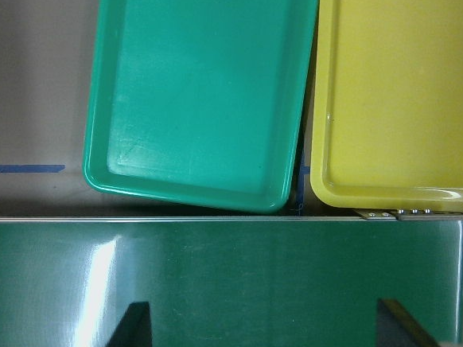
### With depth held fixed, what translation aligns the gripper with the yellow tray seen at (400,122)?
Move 19.2 centimeters right and 8.9 centimeters up to align with the yellow tray seen at (400,122).

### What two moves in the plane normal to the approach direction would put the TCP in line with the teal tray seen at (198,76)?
5.6 centimeters left and 14.6 centimeters up.

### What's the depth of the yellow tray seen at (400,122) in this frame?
Around 45.3 centimeters.

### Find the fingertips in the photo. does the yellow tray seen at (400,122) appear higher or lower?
In the photo, the yellow tray seen at (400,122) appears higher than the fingertips.

